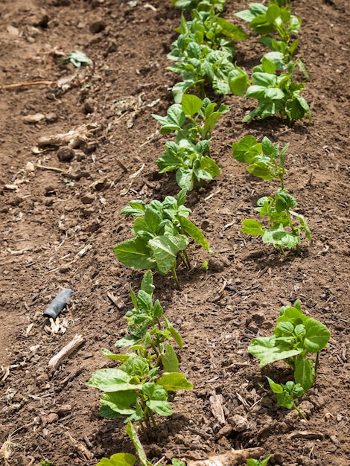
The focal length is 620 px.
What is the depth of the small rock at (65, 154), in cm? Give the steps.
Endpoints: (56, 153), (74, 153)
Physical span: about 14.2 cm
Span in pixels = 74 - 56 = 18 px
Distance = focal length * physical span / span in pixels = 620 * 14.2 / 18 = 489.1 cm
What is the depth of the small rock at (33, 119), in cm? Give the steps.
Endpoints: (22, 121), (45, 117)
Physical span: about 20.0 cm
Span in pixels = sqrt((45 - 22)^2 + (121 - 117)^2) = 23 px
Distance = focal length * physical span / span in pixels = 620 * 20.0 / 23 = 539.1 cm
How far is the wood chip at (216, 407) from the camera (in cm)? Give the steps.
Endpoints: (217, 394), (220, 424)
Physical span: about 14.1 cm
Span in pixels = sqrt((220 - 217)^2 + (424 - 394)^2) = 30 px
Distance = focal length * physical span / span in pixels = 620 * 14.1 / 30 = 291.4 cm
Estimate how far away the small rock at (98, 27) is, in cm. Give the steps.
Endpoints: (89, 27), (105, 27)
Physical span: about 16.2 cm
Span in pixels = 105 - 89 = 16 px
Distance = focal length * physical span / span in pixels = 620 * 16.2 / 16 = 627.8 cm
